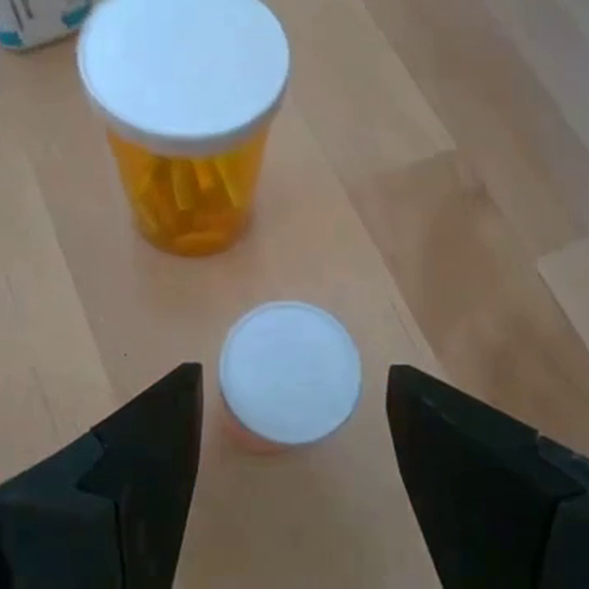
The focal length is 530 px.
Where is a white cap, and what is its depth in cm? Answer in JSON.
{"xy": [182, 59], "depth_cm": 11.1}
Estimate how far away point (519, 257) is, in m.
0.18
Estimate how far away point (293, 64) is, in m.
0.20
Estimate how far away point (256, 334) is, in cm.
9.8
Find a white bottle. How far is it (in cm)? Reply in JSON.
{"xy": [33, 23], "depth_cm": 18.1}
